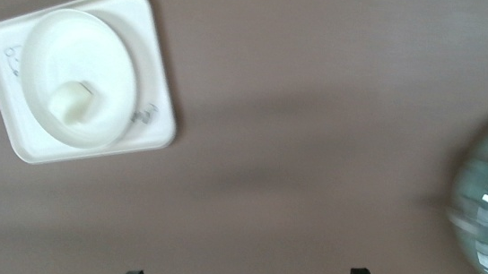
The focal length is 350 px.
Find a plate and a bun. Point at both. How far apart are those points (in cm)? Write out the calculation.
Plate: pixel (71, 50), depth ≈ 49.4 cm
Bun: pixel (74, 100), depth ≈ 50.6 cm
Offset across the image ≈ 7.0 cm
Depth offset = 50.6 - 49.4 = 1.2 cm
Distance = √(offset across the image² + depth offset²) = √(7.0² + 1.2²) = 7.1 cm
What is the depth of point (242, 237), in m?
0.50
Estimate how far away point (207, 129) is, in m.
0.48
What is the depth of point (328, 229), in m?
0.47
